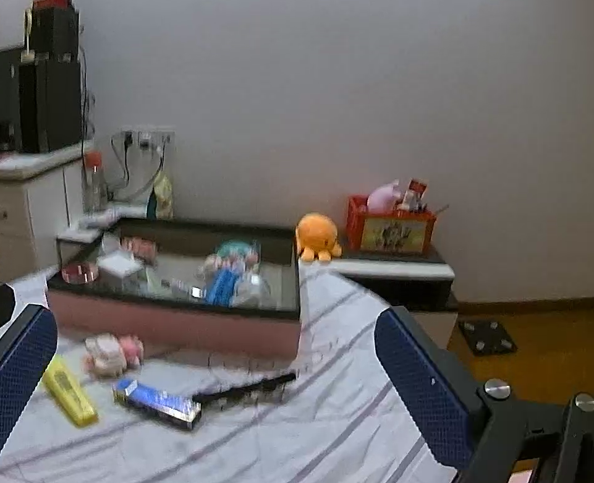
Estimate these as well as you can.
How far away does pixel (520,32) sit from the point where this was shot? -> 1.33 metres
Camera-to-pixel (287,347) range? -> 0.38 metres
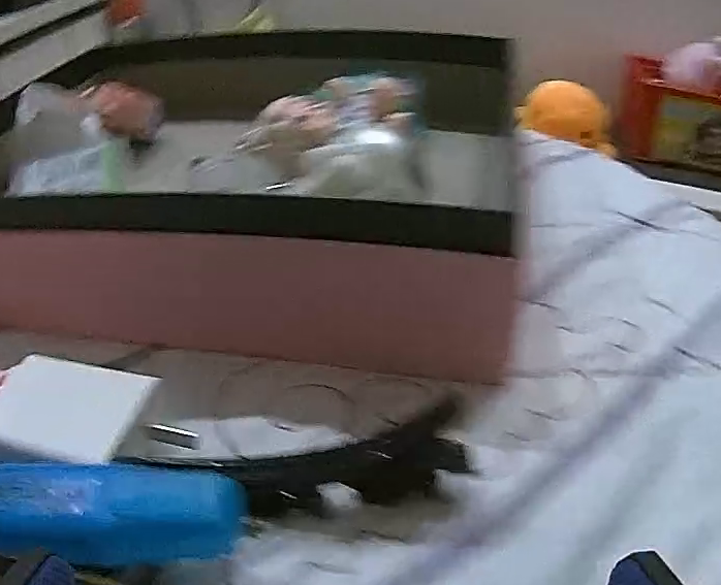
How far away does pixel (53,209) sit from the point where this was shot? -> 0.19 metres
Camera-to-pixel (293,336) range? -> 0.20 metres
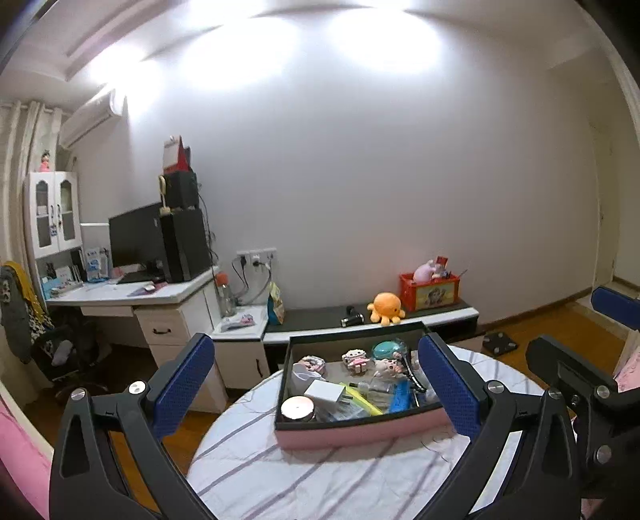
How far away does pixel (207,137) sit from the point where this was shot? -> 1.29 metres
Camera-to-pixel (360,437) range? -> 0.26 metres
